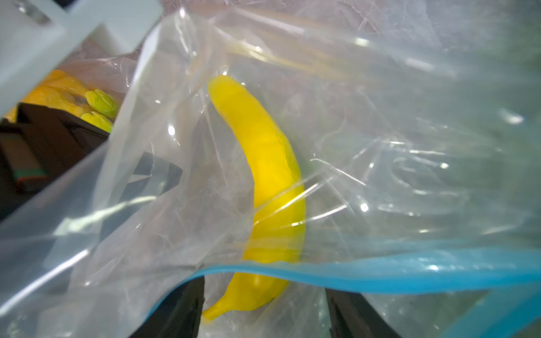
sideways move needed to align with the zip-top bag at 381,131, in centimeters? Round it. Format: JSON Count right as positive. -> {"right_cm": 9}
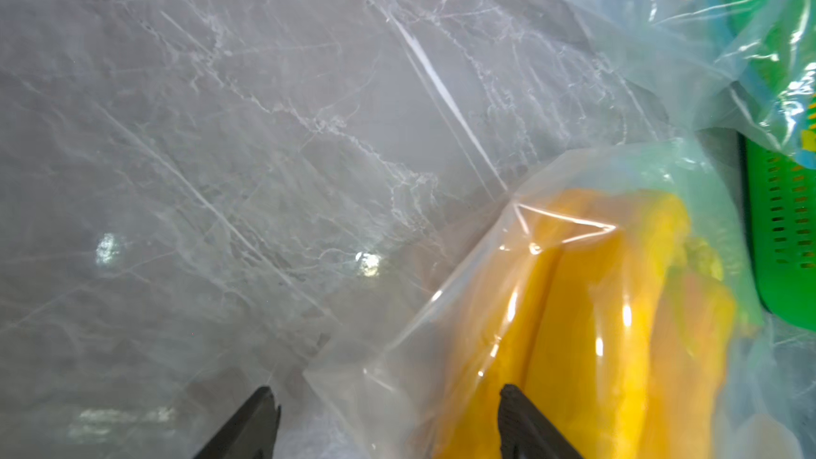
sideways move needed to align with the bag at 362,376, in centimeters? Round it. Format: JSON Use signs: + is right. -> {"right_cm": -1}
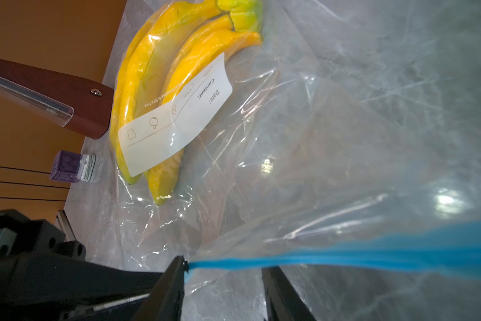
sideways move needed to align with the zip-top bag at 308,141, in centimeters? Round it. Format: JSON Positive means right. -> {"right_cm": 6}
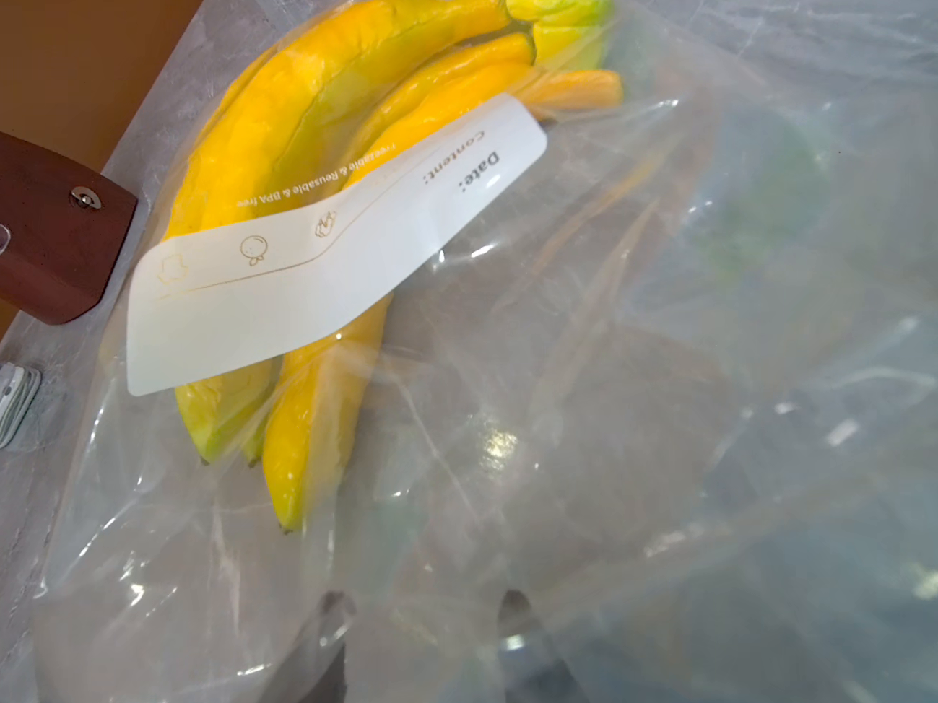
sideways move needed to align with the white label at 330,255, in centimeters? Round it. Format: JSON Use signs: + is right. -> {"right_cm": -3}
